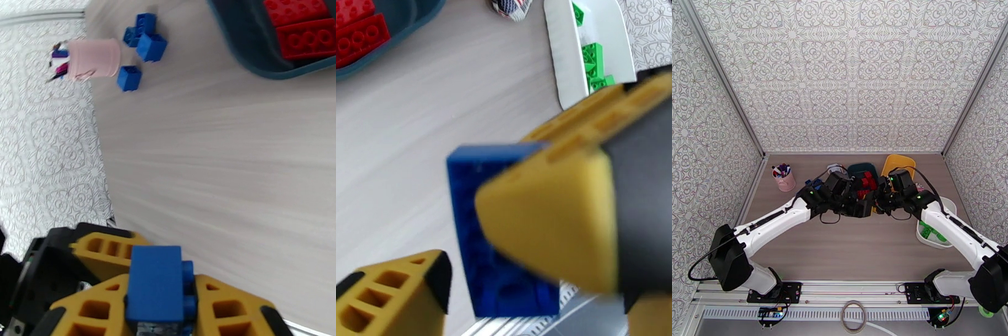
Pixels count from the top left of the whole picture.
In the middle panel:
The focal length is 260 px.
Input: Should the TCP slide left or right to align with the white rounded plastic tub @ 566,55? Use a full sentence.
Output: The white rounded plastic tub @ 566,55 is positioned to the gripper's right.
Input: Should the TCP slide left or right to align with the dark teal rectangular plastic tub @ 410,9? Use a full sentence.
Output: The dark teal rectangular plastic tub @ 410,9 is positioned to the gripper's left.
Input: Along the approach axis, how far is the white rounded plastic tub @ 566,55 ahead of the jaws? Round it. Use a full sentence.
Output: Along the tool axis, the white rounded plastic tub @ 566,55 sits beyond the tool tip by 29 centimeters.
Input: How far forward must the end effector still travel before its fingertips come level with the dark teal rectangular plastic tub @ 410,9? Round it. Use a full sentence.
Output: The approach-axis offset between the TCP and the dark teal rectangular plastic tub @ 410,9 is 21 centimeters.
